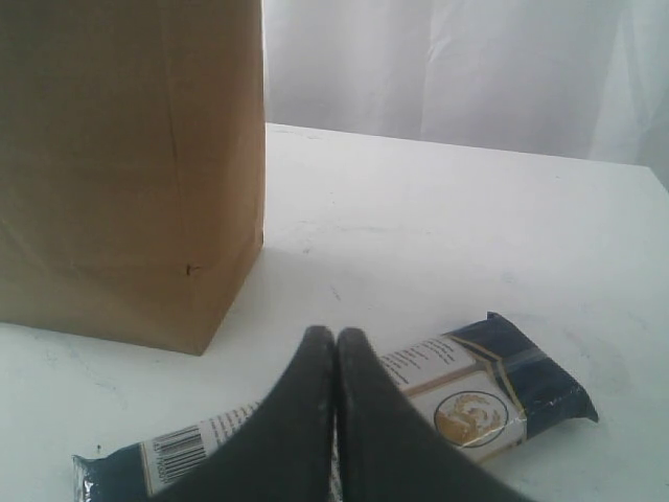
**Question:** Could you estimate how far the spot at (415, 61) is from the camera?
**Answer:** Somewhere near 75.2 centimetres.

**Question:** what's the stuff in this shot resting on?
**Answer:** a white tabletop

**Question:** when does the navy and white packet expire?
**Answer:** can't tell from the photo

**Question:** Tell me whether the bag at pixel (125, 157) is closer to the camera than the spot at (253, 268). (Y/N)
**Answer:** Y

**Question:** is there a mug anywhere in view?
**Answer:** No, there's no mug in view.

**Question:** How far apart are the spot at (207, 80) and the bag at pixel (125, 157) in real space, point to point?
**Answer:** The distance is about 6.2 centimetres.

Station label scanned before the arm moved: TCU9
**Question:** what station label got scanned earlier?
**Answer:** The scanned station label was TCU9.

